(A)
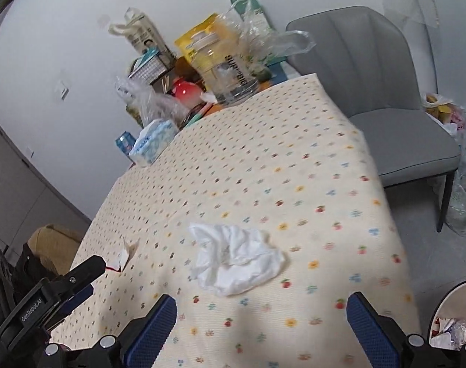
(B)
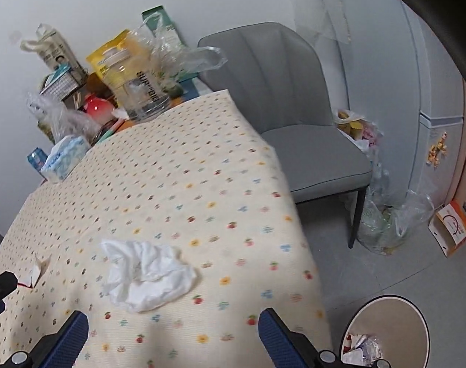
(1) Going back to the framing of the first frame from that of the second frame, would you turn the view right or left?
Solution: left
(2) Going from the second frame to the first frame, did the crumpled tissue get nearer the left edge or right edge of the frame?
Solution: right edge
